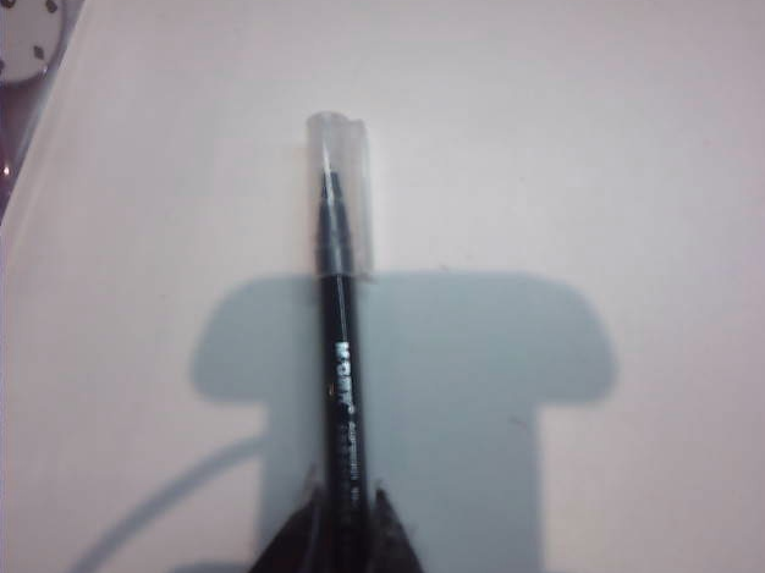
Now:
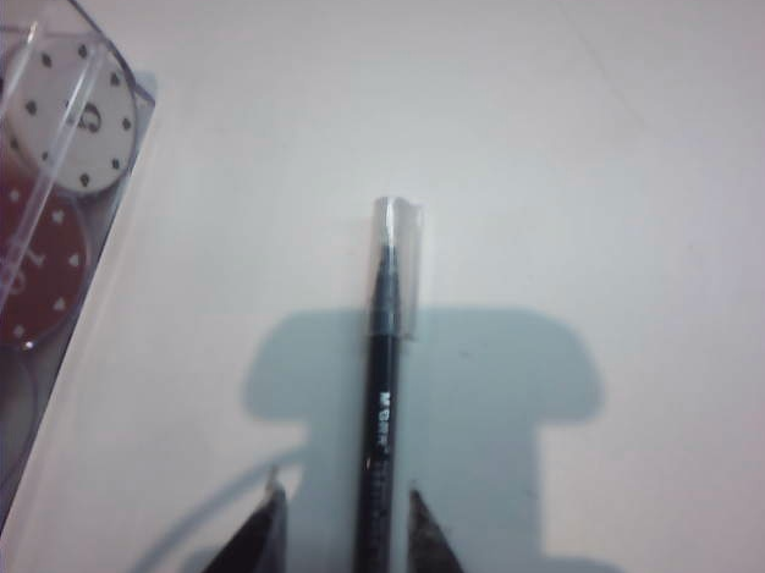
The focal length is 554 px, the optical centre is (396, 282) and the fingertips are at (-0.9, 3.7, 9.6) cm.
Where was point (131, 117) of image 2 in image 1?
out of view
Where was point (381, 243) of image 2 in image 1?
[320, 170]
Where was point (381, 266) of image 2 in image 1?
[323, 197]
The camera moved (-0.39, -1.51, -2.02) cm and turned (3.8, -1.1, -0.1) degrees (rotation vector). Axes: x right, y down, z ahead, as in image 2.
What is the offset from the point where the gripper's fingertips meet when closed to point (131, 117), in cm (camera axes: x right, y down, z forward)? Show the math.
Match in image 1: out of view, so can't triangulate
Depth: about 15.8 cm
Right of the camera = (x - centre x) * depth / focal length = (131 - 396) * 15.8 / 554 = -7.6 cm
Down from the camera = (y - centre y) * depth / focal length = (117 - 282) * 15.8 / 554 = -4.7 cm
From the fingertips = (right, down, depth) - fingertips = (-7.6, -4.7, 15.8) - (-0.9, 3.7, 9.6) = (-6.7, -8.4, 6.2) cm
Is that point where the fingertips would close? no
